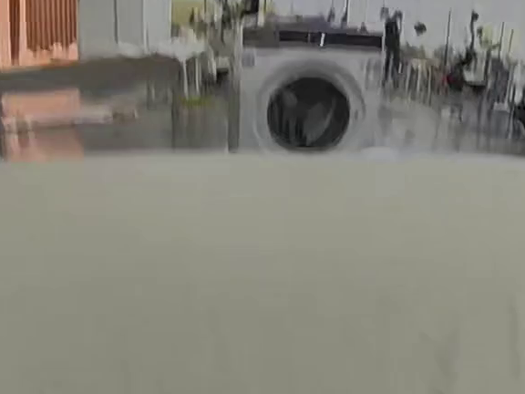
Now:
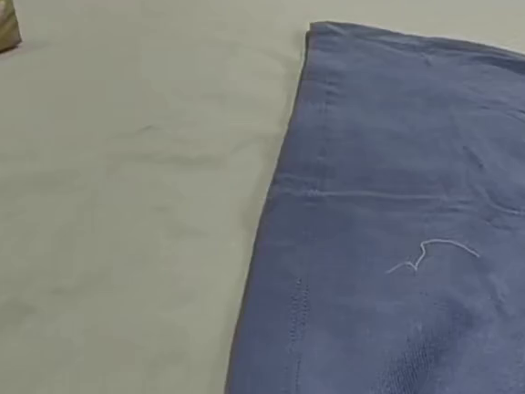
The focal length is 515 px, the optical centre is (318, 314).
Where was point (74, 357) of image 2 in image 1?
out of view
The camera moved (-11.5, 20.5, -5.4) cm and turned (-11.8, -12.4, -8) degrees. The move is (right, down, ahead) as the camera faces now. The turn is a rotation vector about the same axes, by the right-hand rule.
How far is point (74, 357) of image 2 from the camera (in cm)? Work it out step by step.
Same point in image 1: out of view, so can't triangulate
Estimated depth ≈ 13.9 cm
